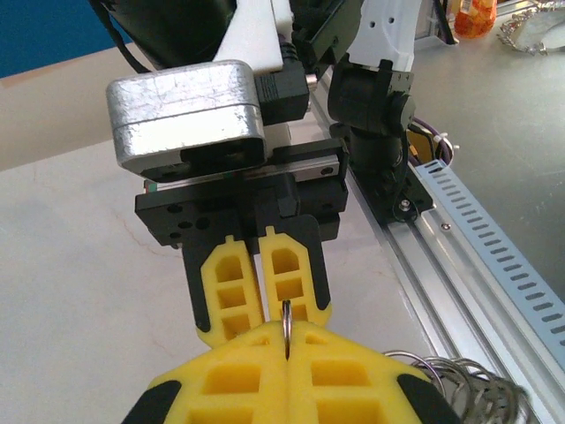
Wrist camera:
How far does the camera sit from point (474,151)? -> 46 cm
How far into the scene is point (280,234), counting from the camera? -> 14 cm
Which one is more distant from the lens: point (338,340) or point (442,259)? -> Point (442,259)
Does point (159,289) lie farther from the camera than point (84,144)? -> No
